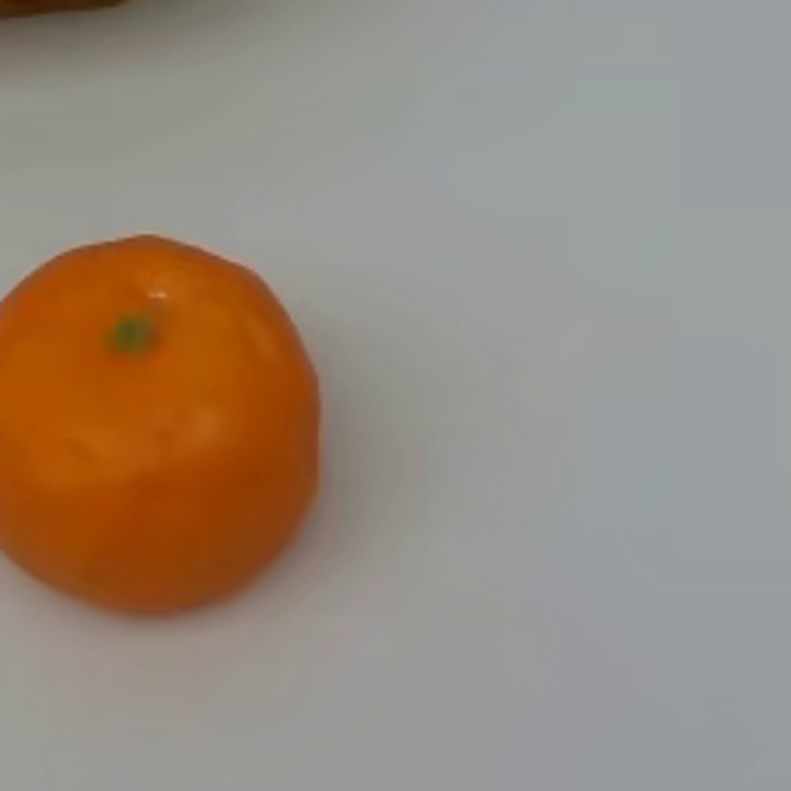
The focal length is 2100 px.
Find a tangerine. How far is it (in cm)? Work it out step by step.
Location: (138, 421)
Edge pixels: (136, 236), (136, 614)
Apparent size = 614 - 236 = 378 px
True size ≈ 7.4 cm
Depth = focal length × true size / apparent size = 2100 × 7.4 / 378 = 41.1 cm
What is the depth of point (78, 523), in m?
0.388
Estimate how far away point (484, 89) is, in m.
0.512
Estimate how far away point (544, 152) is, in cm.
49.8
